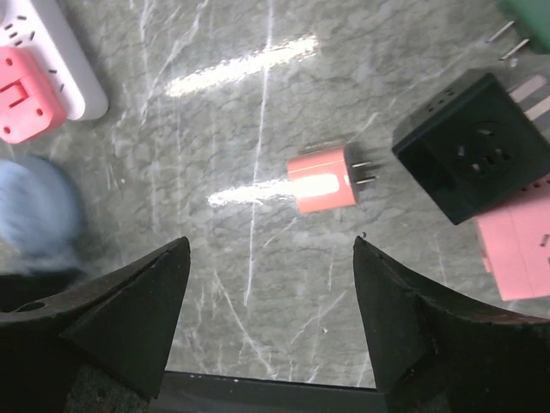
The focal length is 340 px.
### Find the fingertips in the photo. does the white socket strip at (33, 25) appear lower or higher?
Higher.

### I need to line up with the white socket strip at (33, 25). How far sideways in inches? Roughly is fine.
7 in left.

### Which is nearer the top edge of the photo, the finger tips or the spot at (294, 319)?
The finger tips.

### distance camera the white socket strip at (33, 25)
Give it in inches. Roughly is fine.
About 10 in.

